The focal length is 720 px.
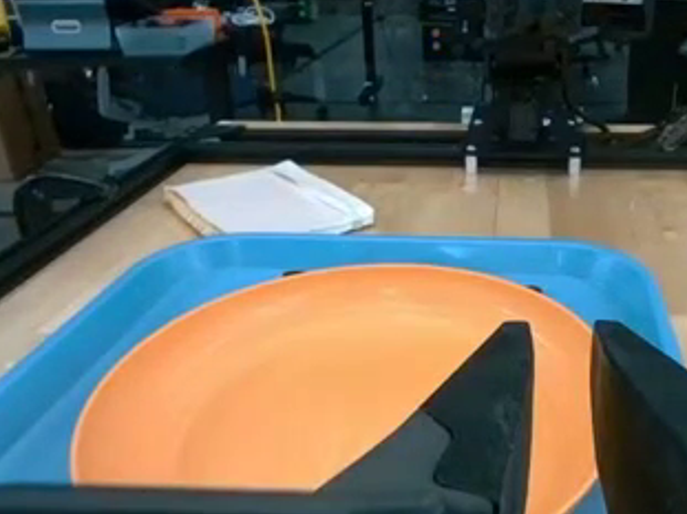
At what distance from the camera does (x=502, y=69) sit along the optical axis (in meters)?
0.717

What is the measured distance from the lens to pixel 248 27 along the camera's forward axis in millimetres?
2420

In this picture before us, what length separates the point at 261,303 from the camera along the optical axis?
0.442 m

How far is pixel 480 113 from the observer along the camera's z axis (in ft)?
2.553

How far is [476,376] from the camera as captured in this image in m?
0.084

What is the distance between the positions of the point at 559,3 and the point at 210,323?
34.4 centimetres

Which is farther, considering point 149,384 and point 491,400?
point 149,384

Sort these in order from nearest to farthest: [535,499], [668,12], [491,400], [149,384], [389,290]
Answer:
[491,400]
[535,499]
[149,384]
[389,290]
[668,12]

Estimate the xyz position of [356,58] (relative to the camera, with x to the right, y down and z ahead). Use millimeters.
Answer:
(78, -985, 3570)

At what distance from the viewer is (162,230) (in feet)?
2.140

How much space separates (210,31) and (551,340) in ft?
6.143

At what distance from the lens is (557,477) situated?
0.310 m

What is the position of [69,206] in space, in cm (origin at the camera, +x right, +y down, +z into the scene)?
(-23.0, -4.5, 67.8)

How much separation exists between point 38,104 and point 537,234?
302.2cm

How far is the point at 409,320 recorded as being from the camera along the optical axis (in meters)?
0.445

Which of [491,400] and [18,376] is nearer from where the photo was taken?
[491,400]

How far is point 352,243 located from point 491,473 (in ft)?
1.553

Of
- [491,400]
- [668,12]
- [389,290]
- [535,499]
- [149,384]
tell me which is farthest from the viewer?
[668,12]

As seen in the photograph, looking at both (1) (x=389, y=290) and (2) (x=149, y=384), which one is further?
(1) (x=389, y=290)

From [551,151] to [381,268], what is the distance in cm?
34.5

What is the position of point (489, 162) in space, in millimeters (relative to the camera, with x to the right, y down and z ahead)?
(155, -101, 743)

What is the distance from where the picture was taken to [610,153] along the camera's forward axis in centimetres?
72.0

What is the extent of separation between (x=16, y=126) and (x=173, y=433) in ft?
10.044
